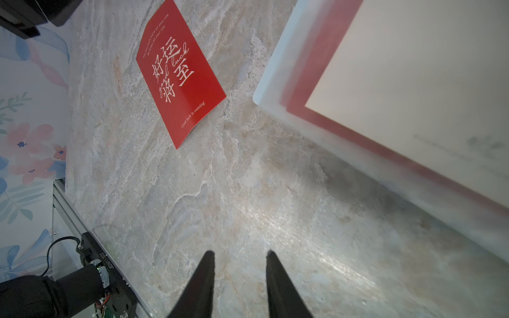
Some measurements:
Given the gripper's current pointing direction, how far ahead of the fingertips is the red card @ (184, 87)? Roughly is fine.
About 16 centimeters, forward only.

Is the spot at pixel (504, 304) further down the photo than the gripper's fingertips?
Yes.

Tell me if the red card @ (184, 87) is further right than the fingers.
no

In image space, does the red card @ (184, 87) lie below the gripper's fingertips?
No.

